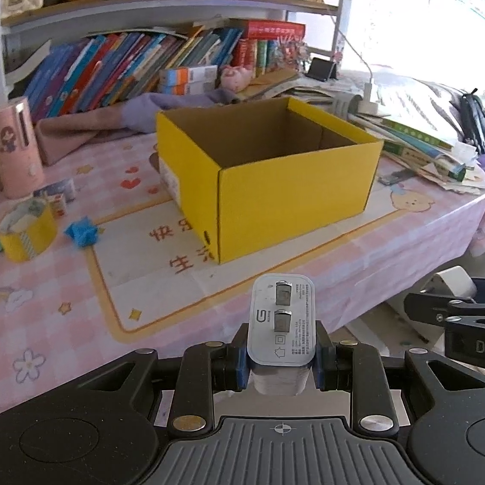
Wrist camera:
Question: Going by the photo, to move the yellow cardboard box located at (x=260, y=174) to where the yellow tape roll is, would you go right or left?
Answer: left

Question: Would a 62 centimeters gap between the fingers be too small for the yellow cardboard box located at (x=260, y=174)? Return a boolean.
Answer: false

